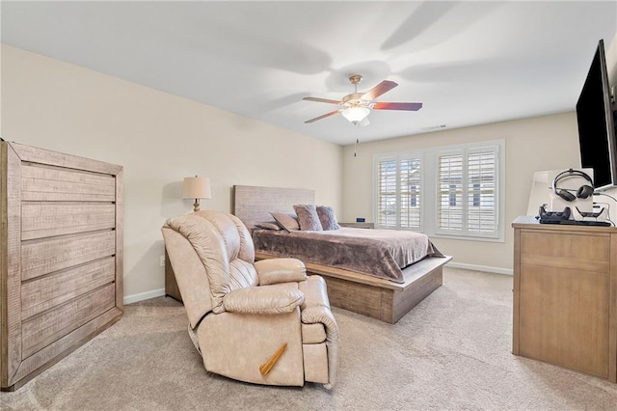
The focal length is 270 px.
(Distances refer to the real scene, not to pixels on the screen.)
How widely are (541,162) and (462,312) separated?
2.78m

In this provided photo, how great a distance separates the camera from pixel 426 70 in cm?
263

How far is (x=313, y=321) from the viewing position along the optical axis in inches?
62.9

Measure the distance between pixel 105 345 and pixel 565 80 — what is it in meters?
4.95

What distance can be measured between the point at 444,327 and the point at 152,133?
12.2ft

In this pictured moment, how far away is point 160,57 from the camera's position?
246 centimetres

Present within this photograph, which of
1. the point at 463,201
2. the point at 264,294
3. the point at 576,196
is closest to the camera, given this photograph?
the point at 264,294

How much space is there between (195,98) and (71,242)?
7.13ft

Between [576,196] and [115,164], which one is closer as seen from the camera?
[576,196]

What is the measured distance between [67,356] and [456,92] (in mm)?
4410

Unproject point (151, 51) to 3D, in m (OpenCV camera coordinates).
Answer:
(-1.37, -1.35, 2.37)

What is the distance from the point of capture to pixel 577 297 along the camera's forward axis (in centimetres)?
181

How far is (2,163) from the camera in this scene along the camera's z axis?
1.61 meters

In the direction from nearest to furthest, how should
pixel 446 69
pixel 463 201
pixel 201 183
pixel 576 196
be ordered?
pixel 576 196 < pixel 446 69 < pixel 201 183 < pixel 463 201

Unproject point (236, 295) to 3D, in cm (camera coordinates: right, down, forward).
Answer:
(-43, 54, 163)

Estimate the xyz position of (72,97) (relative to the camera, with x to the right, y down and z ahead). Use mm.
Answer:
(-2273, -1037, 2600)

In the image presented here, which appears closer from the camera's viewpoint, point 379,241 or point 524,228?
point 524,228

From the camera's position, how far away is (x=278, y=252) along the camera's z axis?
143 inches

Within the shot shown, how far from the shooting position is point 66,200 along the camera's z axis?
203cm

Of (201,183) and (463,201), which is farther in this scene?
(463,201)

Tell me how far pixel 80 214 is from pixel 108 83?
152 centimetres

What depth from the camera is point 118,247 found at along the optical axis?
101 inches

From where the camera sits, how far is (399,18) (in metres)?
1.89
